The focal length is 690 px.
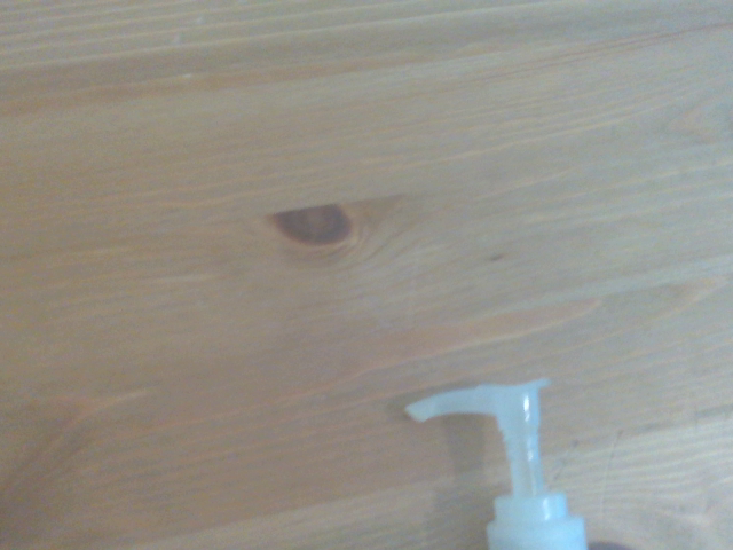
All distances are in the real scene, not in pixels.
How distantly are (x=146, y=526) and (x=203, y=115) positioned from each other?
0.137 m

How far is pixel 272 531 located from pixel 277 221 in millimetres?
100

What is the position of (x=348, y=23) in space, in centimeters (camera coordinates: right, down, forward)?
(-0.5, -9.6, 25.7)

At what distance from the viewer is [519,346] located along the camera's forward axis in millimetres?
233

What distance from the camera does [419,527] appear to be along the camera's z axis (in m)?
0.219

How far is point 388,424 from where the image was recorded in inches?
8.84

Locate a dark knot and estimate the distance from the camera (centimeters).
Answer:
(312,224), 23.8 centimeters

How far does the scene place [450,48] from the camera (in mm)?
258

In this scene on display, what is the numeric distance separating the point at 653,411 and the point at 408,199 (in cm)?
10.9

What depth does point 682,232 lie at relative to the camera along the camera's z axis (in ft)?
0.814

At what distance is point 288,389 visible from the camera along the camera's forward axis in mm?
224

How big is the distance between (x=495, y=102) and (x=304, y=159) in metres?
0.074

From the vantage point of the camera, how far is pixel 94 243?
0.230 m

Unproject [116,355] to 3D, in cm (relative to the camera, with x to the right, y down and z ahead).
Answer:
(-7.9, 2.3, 22.3)

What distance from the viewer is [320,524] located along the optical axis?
217 mm
